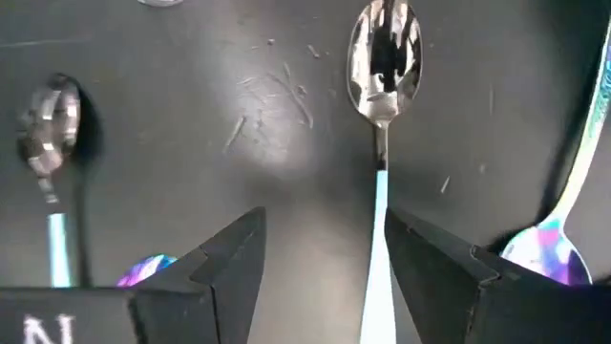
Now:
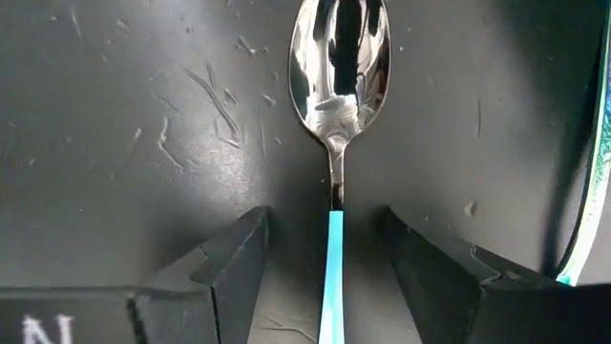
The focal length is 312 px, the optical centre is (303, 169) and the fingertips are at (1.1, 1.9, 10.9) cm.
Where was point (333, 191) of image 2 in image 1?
[379, 158]
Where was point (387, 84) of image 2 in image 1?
[419, 79]
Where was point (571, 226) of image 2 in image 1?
[568, 178]
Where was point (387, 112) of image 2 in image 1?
[421, 97]
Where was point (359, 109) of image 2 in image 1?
[398, 98]
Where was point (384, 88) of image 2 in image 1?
[417, 82]
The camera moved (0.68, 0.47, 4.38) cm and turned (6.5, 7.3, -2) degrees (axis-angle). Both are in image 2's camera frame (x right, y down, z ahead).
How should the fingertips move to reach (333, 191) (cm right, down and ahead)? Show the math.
In image 1: (379, 158)
Lens distortion: small
Without the rotation = (379, 158) rotated by (-6.5, -7.3, 2) degrees = (338, 195)
Parallax in x = 338 − 333 = 5 px, too small to triangulate
Depth by eye ≈ 10.8 cm
Right of the camera = (x − centre x) × depth / focal length = (333 − 303) × 10.8 / 312 = 1.0 cm
Down from the camera = (y − centre y) × depth / focal length = (191 − 169) × 10.8 / 312 = 0.8 cm
Offset = (right, down, depth) − fingertips = (1.0, 0.8, 10.8) − (1.1, 1.9, 10.9) = (-0.1, -1.1, -0.1) cm
Would the fingertips close on that exact spot? maybe
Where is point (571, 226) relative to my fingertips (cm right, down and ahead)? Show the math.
In image 1: (568, 178)
Lens distortion: small
Without the rotation = (568, 178) rotated by (-6.5, -7.3, 2) degrees = (507, 219)
Parallax in x = 507 − 571 = -64 px
Pixels from centre = 507 − 303 = 204 px
Depth = (focal length × move right − pixels from centre × move ahead) / parallax = (312 × 0.68 − 204 × 4.38) / (-64) = (212.16 − 893.52) / (-64) = -681.36 / (-64) = 10.6 cm
Right of the camera = (x − centre x) × depth / focal length = (571 − 303) × 10.6 / 312 = 9.1 cm
Down from the camera = (y − centre y) × depth / focal length = (226 − 169) × 10.6 / 312 = 1.9 cm
Offset = (right, down, depth) − fingertips = (9.1, 1.9, 10.6) − (1.1, 1.9, 10.9) = (8.0, 0.0, -0.3) cm
Would the fingertips close on that exact spot? no
